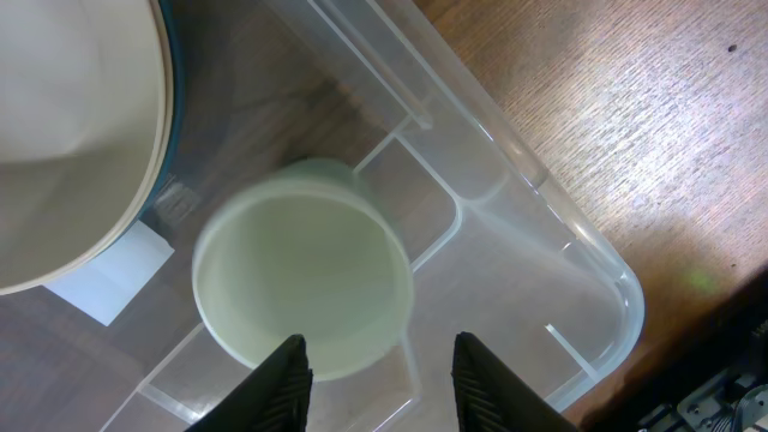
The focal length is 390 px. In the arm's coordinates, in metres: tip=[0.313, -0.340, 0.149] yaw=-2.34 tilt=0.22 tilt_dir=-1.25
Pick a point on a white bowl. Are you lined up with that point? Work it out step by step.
White bowl: pixel (84, 113)
Where the gripper would land: (358, 206)
Offset right in the image ≈ -0.145 m
Offset up in the image ≈ 0.056 m
Image right, in the arm's axes = (cos(yaw), sin(yaw)) = (cos(-2.34), sin(-2.34)) = (-0.696, -0.718)
Image up, in the arm's axes = (-sin(yaw), cos(yaw)) = (0.718, -0.696)
Move = offset right × image right + offset up × image up = -0.145 × (-0.696, -0.718) + 0.056 × (0.718, -0.696) = (0.141, 0.065) m
New position = tip + move = (0.313, -0.340) + (0.141, 0.065) = (0.454, -0.275) m
Length of the move = √(0.141² + 0.065²) = 0.155 m
Lined up (within 0.02 m)? 0.155 ≥ 0.02, so no
